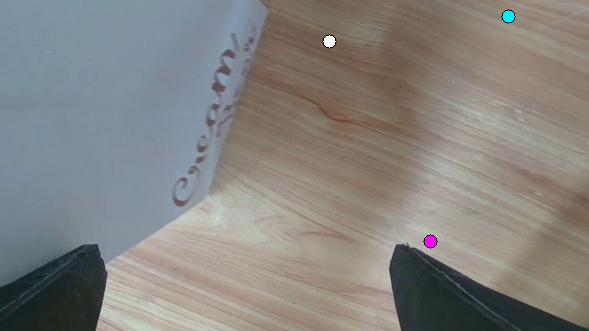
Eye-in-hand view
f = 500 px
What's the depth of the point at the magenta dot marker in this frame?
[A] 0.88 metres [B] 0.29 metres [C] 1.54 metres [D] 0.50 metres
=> B
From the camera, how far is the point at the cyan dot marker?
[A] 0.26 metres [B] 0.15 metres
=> A
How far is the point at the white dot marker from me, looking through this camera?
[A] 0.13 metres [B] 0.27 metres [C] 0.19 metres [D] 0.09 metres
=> B
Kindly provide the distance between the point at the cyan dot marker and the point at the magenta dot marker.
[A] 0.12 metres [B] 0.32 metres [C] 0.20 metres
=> A
